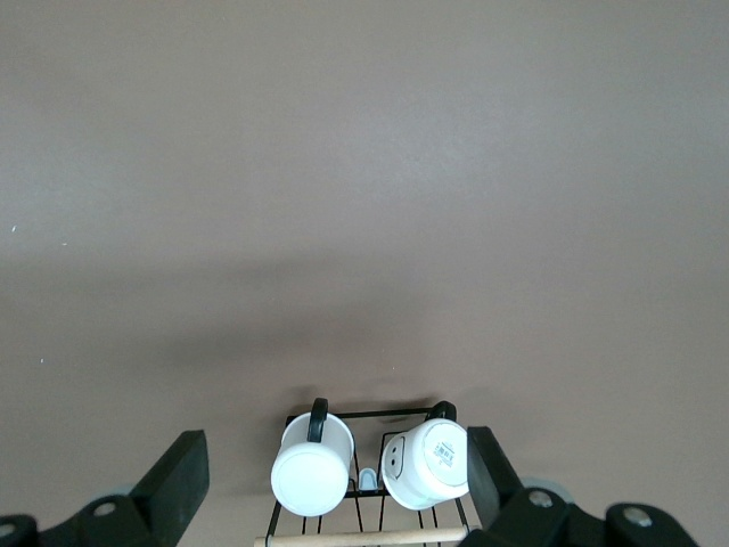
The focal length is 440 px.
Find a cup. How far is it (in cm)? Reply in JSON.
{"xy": [310, 473], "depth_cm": 48.4}
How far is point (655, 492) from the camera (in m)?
0.67
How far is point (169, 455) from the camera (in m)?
0.13
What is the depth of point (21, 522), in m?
0.10
